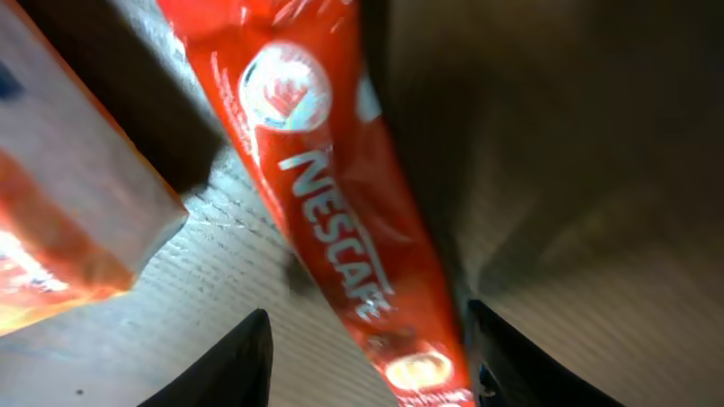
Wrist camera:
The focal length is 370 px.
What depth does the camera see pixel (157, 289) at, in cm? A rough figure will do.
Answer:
11cm.
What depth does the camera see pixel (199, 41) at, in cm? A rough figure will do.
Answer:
6cm.
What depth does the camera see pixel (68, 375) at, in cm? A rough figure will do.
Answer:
14cm.
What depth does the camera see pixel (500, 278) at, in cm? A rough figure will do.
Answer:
10cm.
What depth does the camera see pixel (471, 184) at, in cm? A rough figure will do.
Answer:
8cm.
